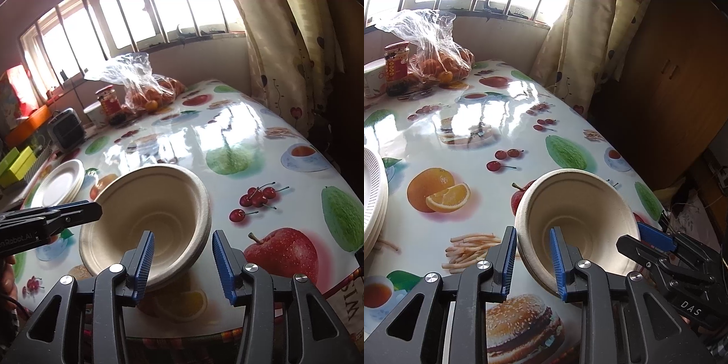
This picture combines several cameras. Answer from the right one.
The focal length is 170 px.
Distance, point column 447, row 100 to point column 585, row 245 in metres? Leave out the unit. -> 0.368
Measured from the camera, is point column 585, row 245 farther than point column 667, row 119? -> Nope.
For this image, determine the depth of point column 594, row 113. I need it in metres. Leave out the unit. -> 1.021
Looking at this photo, is point column 447, row 100 or point column 475, row 168 farther from where the picture was taken? -> point column 447, row 100
Estimate depth: point column 494, row 290. I need it in metres. Leave out the unit. -> 0.063
Tell me the distance from the viewpoint to point column 471, row 146. I need it in metres. Leave out the unit. -> 0.236
